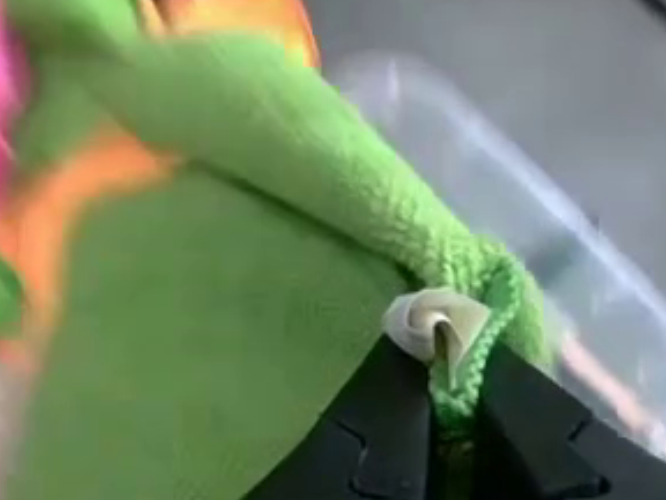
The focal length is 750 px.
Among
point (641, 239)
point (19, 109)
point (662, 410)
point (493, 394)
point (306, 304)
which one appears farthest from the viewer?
point (641, 239)

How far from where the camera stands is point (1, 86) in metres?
0.354

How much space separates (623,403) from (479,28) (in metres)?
1.435

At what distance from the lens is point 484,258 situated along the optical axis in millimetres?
111

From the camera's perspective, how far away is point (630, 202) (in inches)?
61.58

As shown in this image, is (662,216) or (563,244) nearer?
(563,244)

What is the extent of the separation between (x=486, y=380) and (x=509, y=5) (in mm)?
1700

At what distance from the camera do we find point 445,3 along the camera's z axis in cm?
160.8

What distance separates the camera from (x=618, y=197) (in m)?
1.562

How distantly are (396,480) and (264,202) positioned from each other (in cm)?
8.9

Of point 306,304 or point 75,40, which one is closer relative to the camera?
point 306,304

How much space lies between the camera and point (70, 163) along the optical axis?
0.392m

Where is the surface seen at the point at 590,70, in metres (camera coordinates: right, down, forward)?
(0.576, -0.400, 1.642)

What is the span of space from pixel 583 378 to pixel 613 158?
1.408 metres

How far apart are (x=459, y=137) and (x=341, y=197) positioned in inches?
7.77

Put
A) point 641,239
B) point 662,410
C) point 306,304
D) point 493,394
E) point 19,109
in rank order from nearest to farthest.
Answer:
1. point 493,394
2. point 306,304
3. point 662,410
4. point 19,109
5. point 641,239

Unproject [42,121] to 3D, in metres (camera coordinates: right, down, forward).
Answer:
(-0.148, -0.066, 0.386)

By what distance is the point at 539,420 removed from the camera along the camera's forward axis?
73 millimetres

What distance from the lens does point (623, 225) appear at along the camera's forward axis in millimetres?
1544

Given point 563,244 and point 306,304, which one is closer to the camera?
point 306,304

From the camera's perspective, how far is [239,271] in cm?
14.9

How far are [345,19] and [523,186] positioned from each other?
1311 mm

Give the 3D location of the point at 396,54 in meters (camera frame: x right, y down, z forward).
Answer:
(0.134, -0.406, 1.546)
